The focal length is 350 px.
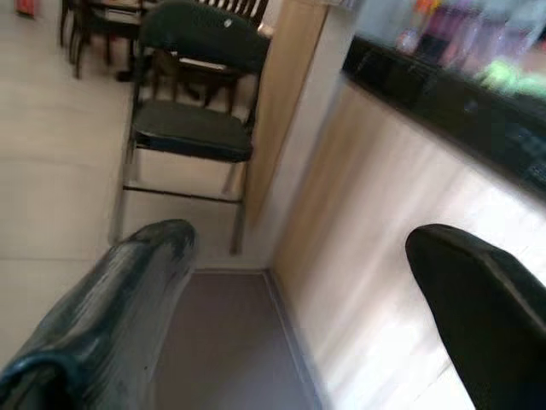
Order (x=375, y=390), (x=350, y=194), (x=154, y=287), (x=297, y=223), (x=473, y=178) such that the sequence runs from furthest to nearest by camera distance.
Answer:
(x=297, y=223) > (x=350, y=194) > (x=375, y=390) > (x=473, y=178) > (x=154, y=287)

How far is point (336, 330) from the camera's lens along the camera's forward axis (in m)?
0.87

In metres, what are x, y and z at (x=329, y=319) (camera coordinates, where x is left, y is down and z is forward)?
(-0.146, 0.303, 0.901)

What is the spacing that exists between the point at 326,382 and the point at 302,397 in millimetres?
73

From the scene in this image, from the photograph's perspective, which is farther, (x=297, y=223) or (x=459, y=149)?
(x=297, y=223)

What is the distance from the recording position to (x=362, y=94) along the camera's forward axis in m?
0.86

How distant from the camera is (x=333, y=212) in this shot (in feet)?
3.05

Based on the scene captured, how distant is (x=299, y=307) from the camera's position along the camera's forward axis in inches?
41.54

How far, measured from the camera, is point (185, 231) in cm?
9.3

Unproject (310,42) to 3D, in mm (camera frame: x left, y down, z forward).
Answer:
(-96, -419, 888)

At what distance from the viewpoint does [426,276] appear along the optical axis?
0.314 ft

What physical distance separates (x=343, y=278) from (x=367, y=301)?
10.1cm

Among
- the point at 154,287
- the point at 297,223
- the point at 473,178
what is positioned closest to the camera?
the point at 154,287

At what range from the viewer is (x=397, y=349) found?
68.6 cm

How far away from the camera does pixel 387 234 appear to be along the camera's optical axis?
74.2 cm

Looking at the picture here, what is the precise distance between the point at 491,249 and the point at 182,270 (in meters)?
0.07

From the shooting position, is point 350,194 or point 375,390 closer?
point 375,390

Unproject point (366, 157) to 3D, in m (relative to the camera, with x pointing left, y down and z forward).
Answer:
(-0.224, -0.112, 0.831)

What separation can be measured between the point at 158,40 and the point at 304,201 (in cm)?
64.4

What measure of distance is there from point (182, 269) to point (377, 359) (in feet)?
2.47

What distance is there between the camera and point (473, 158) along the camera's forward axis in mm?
586

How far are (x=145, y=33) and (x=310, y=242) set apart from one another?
77.1 cm

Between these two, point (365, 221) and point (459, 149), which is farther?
point (365, 221)
